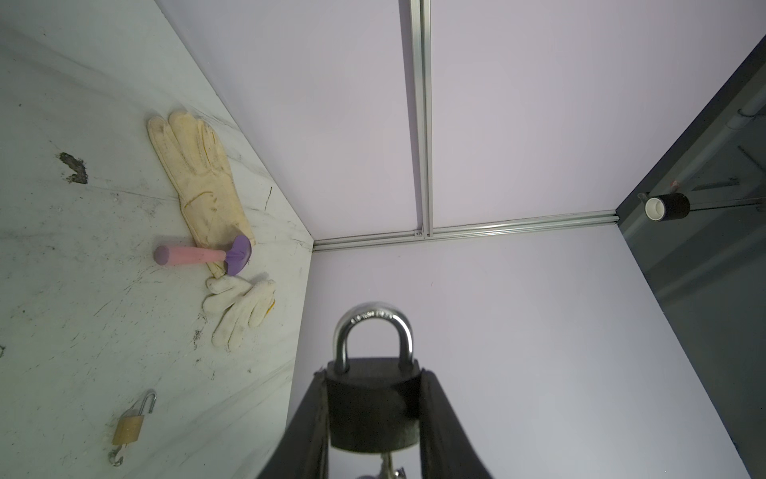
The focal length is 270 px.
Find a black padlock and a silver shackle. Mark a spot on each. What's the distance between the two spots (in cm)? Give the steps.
Black padlock: at (373, 386), depth ≈ 8.7 cm
Silver shackle: at (371, 310), depth ≈ 9.3 cm
Difference in the image plane ≈ 2.1 cm
Depth difference = 9.3 − 8.7 = 0.6 cm
Distance = √(difference in the image plane² + depth difference²) = √(2.1² + 0.6²) = 2.2 cm
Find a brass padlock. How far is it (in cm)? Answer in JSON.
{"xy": [131, 421], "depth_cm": 30.9}
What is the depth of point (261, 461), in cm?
54.4
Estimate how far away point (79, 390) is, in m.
0.272
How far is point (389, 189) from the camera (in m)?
0.742
